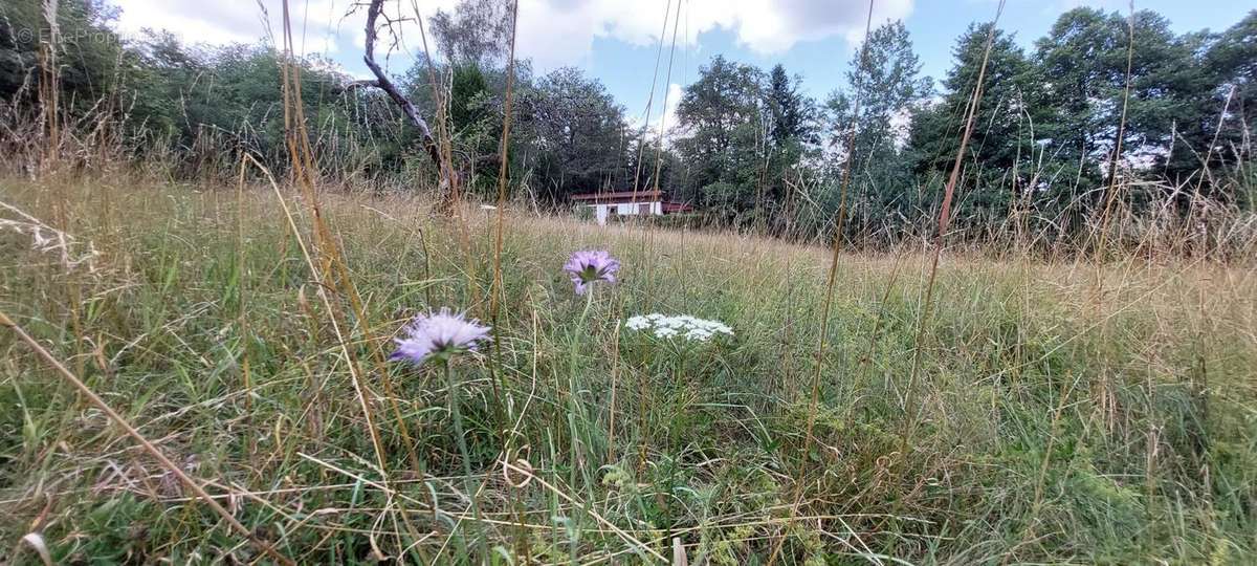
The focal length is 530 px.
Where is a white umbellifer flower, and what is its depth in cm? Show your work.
Location: (678, 326)
Edges: (624, 321), (731, 331)
Apparent size = √((731 - 624)² + (331 - 321)²) = 107 px
Physical size ≈ 6.8 cm
Depth = focal length · physical size / apparent size = 530 · 6.8 / 107 = 33.7 cm
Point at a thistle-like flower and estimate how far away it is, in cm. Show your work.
Location: (439, 335)
Edges: (389, 356), (486, 326)
Apparent size = √((486 - 389)² + (356 - 326)²) = 102 px
Physical size ≈ 3.5 cm
Depth = focal length · physical size / apparent size = 530 · 3.5 / 102 = 18.2 cm
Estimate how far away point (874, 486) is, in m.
0.27
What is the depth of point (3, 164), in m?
0.49
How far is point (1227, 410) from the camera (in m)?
0.33
